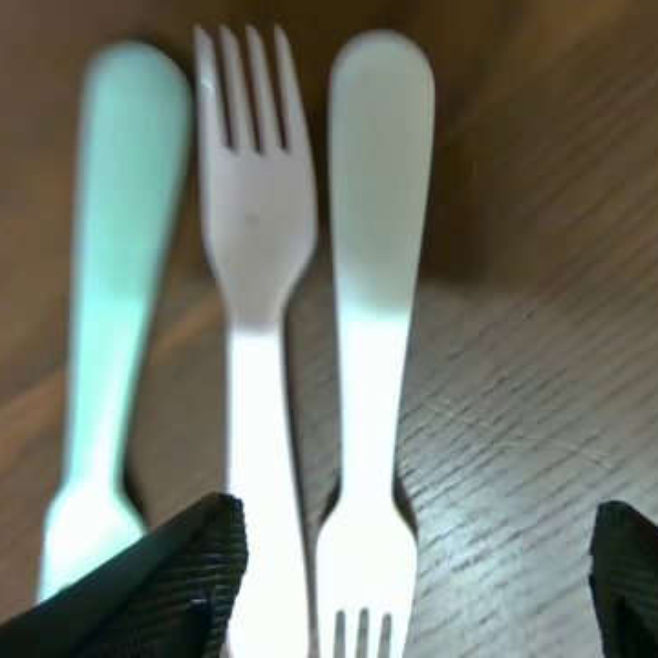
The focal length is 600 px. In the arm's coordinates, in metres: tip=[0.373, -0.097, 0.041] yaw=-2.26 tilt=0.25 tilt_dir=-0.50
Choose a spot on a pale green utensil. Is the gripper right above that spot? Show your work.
Pale green utensil: pixel (137, 103)
Going straight down, the gripper lands at: (425, 426)
Offset right in the picture ≈ -0.066 m
Offset up in the picture ≈ 0.077 m
Picture right, in the arm's axes = (cos(yaw), sin(yaw)) = (cos(-2.26), sin(-2.26)) = (-0.636, -0.772)
Picture up, in the arm's axes = (-sin(yaw), cos(yaw)) = (0.772, -0.636)
Move = offset right × picture right + offset up × picture up = -0.066 × (-0.636, -0.772) + 0.077 × (0.772, -0.636) = (0.101, 0.002) m
Goal = tip + move = (0.373, -0.097) + (0.101, 0.002) = (0.474, -0.095) m
Length of the move = √(0.101² + 0.002²) = 0.101 m
Lined up (within 0.02 m)? 0.101 ≥ 0.02, so no
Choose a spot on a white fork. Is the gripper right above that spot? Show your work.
White fork: pixel (260, 229)
Going straight down, the gripper lands at: (425, 426)
Offset right in the picture ≈ -0.039 m
Offset up in the picture ≈ 0.048 m
Picture right, in the arm's axes = (cos(yaw), sin(yaw)) = (cos(-2.26), sin(-2.26)) = (-0.636, -0.772)
Picture up, in the arm's axes = (-sin(yaw), cos(yaw)) = (0.772, -0.636)
Move = offset right × picture right + offset up × picture up = -0.039 × (-0.636, -0.772) + 0.048 × (0.772, -0.636) = (0.062, 0.000) m
Goal = tip + move = (0.373, -0.097) + (0.062, 0.000) = (0.435, -0.097) m
Length of the move = √(0.062² + 0.000²) = 0.062 m
Lined up (within 0.02 m)? 0.062 ≥ 0.02, so no
